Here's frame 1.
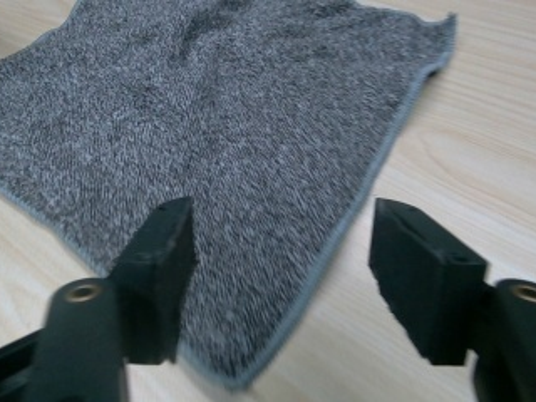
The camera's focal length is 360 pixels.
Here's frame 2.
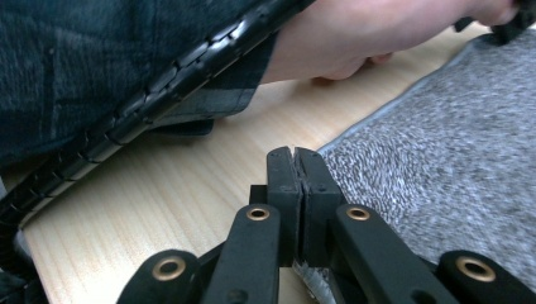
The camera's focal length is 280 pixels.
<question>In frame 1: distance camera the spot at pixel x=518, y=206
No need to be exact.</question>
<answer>18 cm</answer>
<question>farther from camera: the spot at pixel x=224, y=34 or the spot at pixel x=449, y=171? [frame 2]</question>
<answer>the spot at pixel x=449, y=171</answer>
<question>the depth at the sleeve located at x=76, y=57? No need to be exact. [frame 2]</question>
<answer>9 cm</answer>
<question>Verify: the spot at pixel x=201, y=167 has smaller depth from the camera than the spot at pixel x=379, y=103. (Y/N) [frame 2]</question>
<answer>Y</answer>
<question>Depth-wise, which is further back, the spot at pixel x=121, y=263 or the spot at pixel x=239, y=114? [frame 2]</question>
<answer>the spot at pixel x=239, y=114</answer>
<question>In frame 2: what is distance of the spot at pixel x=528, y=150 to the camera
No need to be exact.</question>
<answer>15 cm</answer>
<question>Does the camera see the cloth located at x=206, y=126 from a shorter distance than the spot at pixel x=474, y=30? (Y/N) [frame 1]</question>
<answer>Y</answer>
